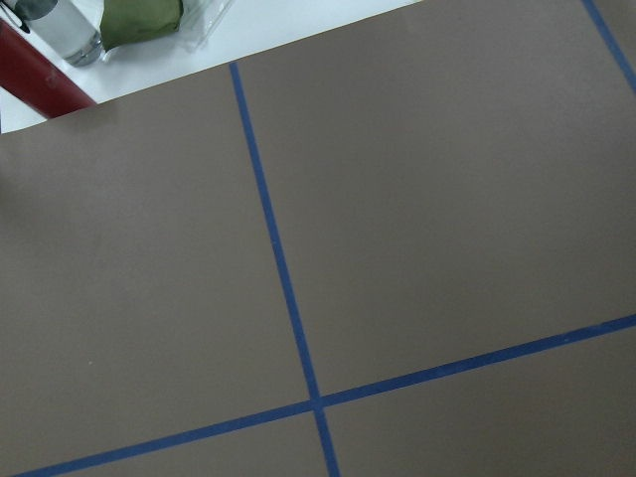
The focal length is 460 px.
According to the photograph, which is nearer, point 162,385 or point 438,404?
point 438,404

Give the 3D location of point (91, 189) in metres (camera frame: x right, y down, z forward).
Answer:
(-0.258, -0.059, 0.527)

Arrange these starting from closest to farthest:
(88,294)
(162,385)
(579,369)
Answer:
(579,369) → (162,385) → (88,294)

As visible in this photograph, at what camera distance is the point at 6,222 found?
20.91 inches

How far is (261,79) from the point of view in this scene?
53.4 cm

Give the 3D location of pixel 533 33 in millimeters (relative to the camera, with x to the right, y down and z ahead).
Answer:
(234, -227, 503)

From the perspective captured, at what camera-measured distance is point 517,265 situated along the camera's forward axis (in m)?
0.44

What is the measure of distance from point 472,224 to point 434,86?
0.16 metres

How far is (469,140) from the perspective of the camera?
18.91 inches

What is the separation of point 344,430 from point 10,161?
0.49m

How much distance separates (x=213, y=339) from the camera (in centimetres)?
46.2

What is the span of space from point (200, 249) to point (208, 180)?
7.9 cm

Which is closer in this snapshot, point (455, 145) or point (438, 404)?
point (438, 404)

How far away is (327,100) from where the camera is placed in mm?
515

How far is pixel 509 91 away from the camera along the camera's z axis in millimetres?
488

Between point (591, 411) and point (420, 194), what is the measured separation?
247 mm

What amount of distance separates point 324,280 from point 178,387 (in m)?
0.18

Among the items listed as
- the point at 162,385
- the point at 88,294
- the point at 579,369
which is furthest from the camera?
the point at 88,294

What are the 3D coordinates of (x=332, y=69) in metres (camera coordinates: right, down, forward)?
(0.016, -0.196, 0.525)

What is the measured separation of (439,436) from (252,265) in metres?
0.24

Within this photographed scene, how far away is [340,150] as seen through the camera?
1.632 ft

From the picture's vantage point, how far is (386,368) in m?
0.43

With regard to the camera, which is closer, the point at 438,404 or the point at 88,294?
the point at 438,404
